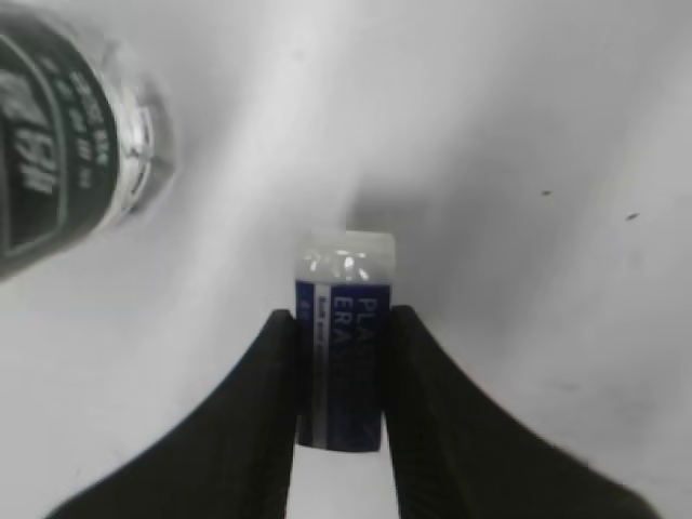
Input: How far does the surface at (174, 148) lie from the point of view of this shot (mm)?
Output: approximately 139 mm
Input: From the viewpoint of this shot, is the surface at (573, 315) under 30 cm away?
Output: yes
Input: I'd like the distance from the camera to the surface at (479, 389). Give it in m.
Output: approximately 0.085 m
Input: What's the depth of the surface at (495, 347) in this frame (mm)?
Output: approximately 152 mm
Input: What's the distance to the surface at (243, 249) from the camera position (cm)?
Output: approximately 14.7 cm
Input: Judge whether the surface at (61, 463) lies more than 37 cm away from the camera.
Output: no
